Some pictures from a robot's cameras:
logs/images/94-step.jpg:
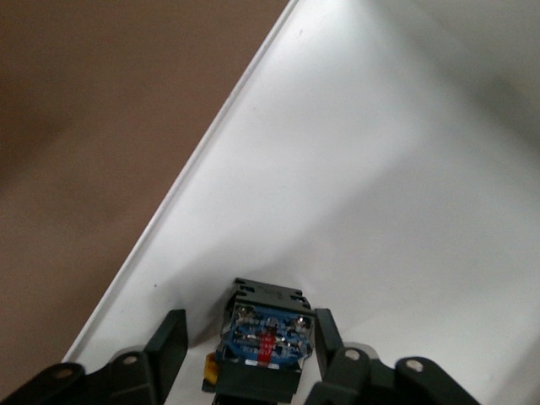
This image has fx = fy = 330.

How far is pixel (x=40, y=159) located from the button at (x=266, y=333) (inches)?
about 10.0 inches

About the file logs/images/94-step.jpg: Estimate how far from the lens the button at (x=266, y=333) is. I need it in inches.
about 5.1 inches

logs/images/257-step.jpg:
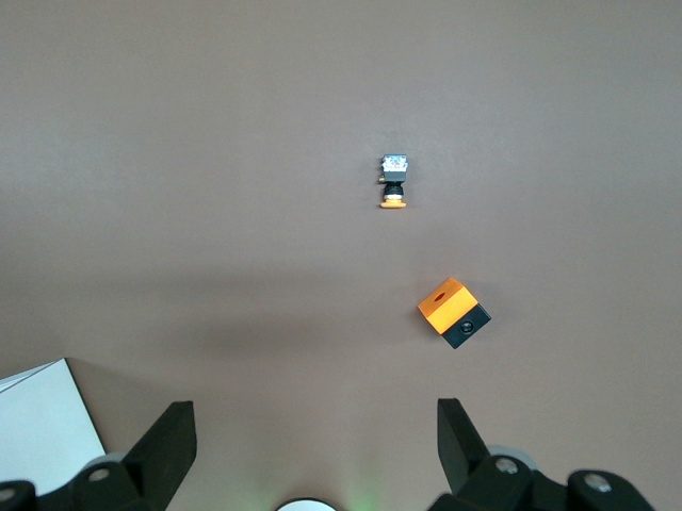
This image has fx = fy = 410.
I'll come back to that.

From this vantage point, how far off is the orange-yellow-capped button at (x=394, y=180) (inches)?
about 24.1 inches

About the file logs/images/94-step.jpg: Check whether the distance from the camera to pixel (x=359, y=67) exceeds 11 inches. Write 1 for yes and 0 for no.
0

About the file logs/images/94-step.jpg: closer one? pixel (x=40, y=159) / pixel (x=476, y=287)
pixel (x=476, y=287)

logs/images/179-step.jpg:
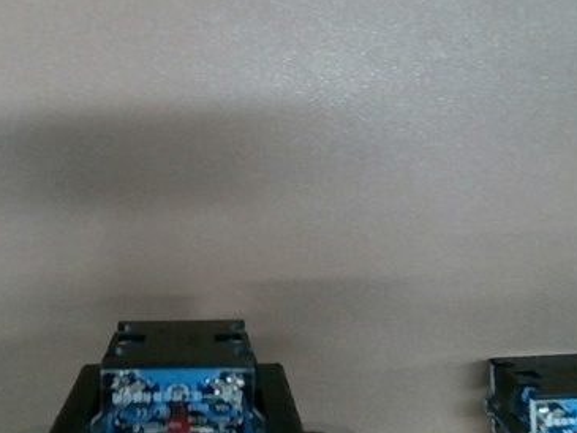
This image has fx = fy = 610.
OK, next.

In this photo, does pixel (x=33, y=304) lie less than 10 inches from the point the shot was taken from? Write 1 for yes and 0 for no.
1

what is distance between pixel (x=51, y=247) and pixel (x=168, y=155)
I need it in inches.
about 1.8 inches

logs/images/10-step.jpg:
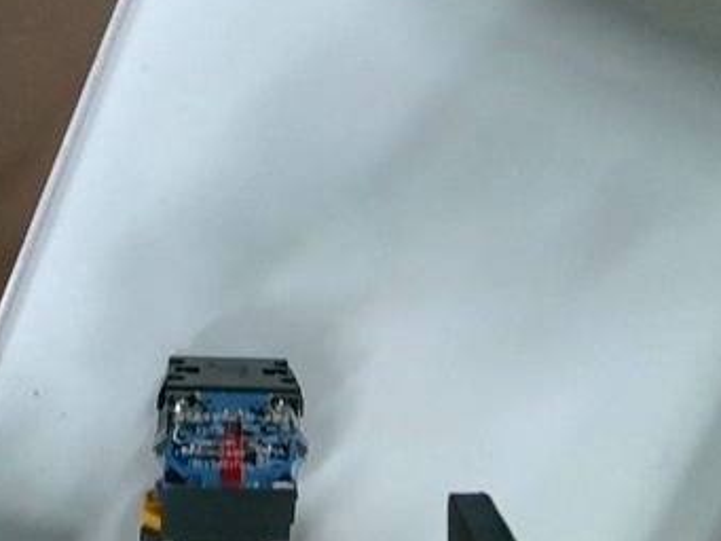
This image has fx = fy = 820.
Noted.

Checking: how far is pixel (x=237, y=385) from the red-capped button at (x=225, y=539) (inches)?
about 1.5 inches

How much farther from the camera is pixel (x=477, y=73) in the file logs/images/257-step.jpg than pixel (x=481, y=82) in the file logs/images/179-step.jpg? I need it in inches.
17.0 inches

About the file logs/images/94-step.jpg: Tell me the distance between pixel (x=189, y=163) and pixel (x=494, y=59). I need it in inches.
about 5.7 inches

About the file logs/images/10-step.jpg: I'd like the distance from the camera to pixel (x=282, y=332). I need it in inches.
about 8.9 inches

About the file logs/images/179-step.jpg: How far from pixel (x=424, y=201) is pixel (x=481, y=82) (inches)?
about 1.5 inches

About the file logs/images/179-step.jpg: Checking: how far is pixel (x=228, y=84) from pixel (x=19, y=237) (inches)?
about 3.1 inches

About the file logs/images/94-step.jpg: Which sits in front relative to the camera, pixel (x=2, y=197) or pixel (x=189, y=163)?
pixel (x=189, y=163)

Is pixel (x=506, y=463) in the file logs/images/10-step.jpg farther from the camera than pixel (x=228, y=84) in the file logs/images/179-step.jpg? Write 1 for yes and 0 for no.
1

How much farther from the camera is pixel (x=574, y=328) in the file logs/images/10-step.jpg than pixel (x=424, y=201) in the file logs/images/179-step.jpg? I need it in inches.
2.2 inches

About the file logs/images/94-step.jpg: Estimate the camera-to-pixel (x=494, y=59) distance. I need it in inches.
about 5.8 inches

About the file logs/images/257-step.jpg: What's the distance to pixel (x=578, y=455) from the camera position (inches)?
about 27.7 inches

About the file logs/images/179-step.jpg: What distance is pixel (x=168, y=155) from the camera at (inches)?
about 7.1 inches

